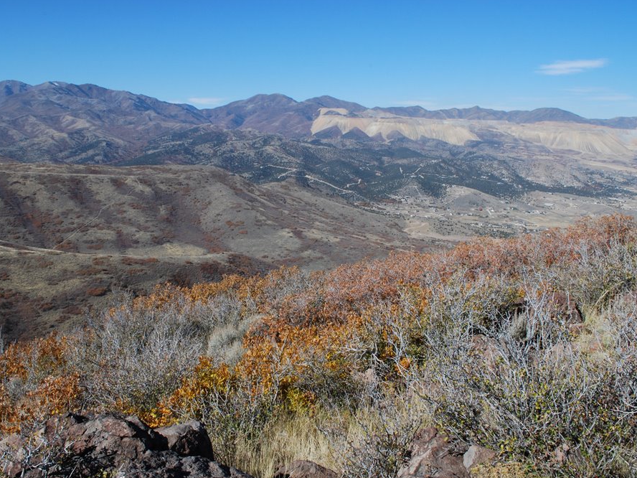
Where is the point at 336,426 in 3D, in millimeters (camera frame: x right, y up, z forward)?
(165, -1794, 3893)

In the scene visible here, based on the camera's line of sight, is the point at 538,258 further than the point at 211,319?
No

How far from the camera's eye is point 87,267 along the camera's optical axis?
28.9 m

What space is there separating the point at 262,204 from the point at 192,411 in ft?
203

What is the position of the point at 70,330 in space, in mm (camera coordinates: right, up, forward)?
(-13017, -4806, 20891)

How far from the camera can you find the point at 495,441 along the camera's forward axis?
9.90ft

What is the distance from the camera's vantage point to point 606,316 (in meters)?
5.94

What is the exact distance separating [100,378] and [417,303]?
5.12 metres

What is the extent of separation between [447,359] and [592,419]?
111 centimetres

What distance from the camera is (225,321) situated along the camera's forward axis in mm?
12757

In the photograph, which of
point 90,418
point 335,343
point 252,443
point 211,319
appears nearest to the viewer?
point 90,418

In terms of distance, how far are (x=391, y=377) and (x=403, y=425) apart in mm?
2163

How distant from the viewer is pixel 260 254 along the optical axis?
46.8 m

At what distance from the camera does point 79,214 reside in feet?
173

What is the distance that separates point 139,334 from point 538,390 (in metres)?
11.5

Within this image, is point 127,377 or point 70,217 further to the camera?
point 70,217

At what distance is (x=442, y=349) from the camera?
14.1 ft

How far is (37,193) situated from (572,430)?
217 feet

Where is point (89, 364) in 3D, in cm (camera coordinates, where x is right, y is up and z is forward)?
(-468, -256, 813)

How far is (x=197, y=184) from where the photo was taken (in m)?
67.1

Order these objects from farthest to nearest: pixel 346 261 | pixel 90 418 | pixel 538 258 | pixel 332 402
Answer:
pixel 346 261
pixel 538 258
pixel 332 402
pixel 90 418

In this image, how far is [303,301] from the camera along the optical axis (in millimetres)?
9520
